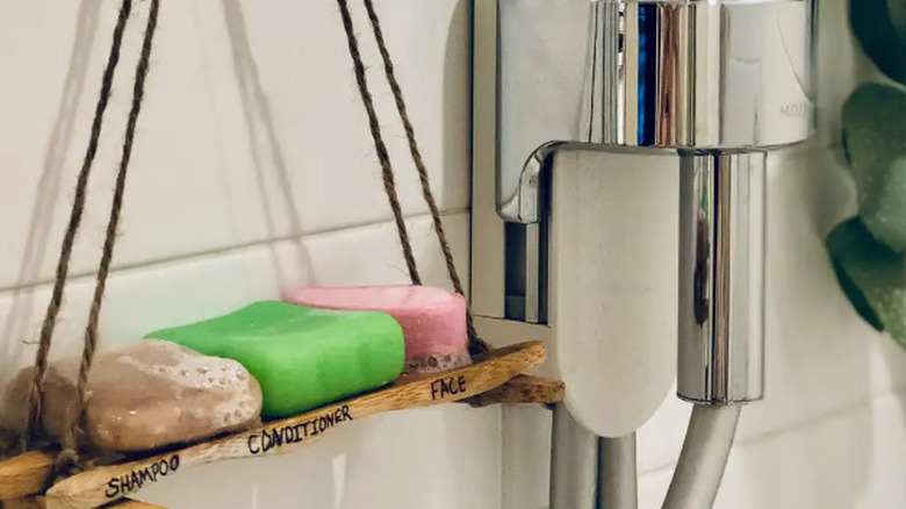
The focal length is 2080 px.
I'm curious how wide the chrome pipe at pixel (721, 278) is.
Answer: I'd say 2.7 cm.
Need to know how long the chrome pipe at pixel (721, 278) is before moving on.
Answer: close to 8.0 cm
